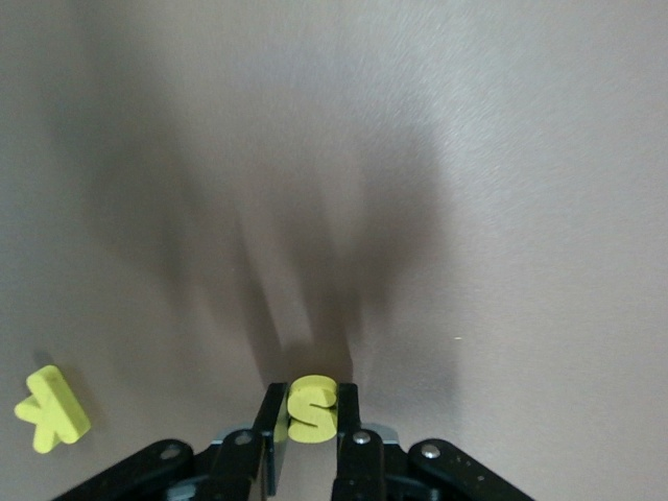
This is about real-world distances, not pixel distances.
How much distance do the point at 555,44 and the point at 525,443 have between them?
0.149 m

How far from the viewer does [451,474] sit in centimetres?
9.9

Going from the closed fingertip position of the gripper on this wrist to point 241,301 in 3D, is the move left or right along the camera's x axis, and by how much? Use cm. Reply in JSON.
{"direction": "left", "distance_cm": 2.7}

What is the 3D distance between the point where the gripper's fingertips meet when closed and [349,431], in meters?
0.046

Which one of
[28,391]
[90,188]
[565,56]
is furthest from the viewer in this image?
[28,391]

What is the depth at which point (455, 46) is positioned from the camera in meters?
0.133

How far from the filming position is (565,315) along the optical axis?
15.0cm

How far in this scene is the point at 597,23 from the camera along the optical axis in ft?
0.419

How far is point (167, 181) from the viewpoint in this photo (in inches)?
5.91

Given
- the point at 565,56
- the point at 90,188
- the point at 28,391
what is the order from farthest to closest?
the point at 28,391 → the point at 90,188 → the point at 565,56

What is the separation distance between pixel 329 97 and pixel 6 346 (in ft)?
0.558

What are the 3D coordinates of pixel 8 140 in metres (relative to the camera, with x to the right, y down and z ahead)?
(-0.124, -0.043, 0.151)

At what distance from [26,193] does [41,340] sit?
6.2cm

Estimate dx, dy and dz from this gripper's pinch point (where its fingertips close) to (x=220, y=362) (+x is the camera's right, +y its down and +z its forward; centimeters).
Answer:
(-3.7, -1.8, 0.1)

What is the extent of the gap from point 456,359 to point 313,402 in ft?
0.189

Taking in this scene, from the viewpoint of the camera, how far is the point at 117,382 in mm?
172

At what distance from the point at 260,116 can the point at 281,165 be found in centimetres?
1.8

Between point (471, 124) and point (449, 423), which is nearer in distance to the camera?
point (471, 124)

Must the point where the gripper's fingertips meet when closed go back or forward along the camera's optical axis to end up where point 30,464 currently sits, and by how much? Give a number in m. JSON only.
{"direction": "forward", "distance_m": 0.021}

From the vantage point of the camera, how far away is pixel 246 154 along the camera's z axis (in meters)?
0.146

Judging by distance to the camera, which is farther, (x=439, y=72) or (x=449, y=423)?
(x=449, y=423)

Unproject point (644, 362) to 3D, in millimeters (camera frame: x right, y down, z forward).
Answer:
(117, 41, 152)

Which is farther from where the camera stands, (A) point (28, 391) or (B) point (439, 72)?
(A) point (28, 391)

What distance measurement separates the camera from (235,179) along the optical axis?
0.486 feet

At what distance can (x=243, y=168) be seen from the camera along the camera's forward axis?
5.78 inches

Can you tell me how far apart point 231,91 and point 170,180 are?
39 mm

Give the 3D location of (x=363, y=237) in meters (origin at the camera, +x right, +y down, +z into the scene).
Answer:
(0.010, -0.006, 0.149)
